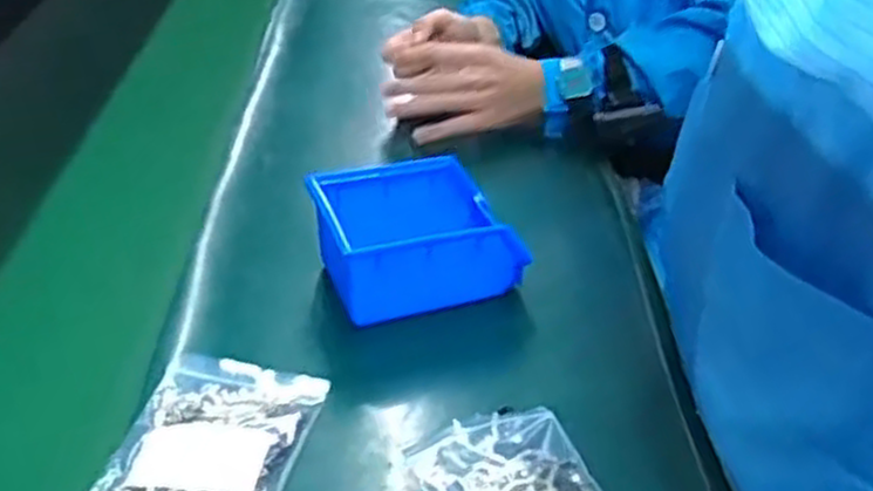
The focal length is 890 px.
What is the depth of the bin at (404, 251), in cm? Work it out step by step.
Edge pixels: (325, 274), (516, 232)
Actual size ≈ 14.8 cm
Size in pixels = √((516 - 325)² + (274 - 232)²) = 196 px
Depth = focal length × actual size / size in pixels = 890 × 14.8 / 196 = 67.2 cm
